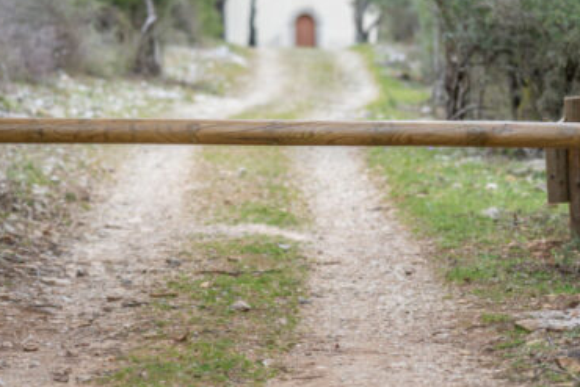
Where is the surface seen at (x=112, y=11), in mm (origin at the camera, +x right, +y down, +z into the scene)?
(-4703, -4827, 27169)

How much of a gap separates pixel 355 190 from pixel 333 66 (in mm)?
20842

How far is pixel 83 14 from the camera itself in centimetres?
2367

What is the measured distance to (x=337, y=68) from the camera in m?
32.7

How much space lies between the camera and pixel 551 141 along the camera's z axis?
644cm

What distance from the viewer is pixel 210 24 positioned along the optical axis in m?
40.5

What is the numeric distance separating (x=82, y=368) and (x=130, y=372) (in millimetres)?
344

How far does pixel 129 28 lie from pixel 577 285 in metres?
21.5

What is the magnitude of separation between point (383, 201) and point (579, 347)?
600 cm

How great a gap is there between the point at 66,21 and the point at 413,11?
1456cm

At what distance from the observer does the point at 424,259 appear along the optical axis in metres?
9.04

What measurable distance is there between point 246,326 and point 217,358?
0.73m

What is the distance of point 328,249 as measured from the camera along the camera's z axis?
9.55 metres

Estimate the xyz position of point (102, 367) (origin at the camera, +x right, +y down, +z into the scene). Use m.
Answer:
(-1.11, 1.03, 6.25)

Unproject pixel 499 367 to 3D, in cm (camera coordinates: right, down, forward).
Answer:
(124, 103, 601)

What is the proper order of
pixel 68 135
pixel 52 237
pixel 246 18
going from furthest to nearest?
pixel 246 18 → pixel 52 237 → pixel 68 135

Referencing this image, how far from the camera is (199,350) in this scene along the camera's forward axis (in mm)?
6481

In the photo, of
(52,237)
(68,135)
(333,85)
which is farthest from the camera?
(333,85)

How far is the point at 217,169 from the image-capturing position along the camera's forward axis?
45.9 ft

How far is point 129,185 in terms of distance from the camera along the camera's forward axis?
42.3ft

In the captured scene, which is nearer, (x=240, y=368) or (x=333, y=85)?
(x=240, y=368)

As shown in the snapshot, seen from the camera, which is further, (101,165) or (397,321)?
(101,165)
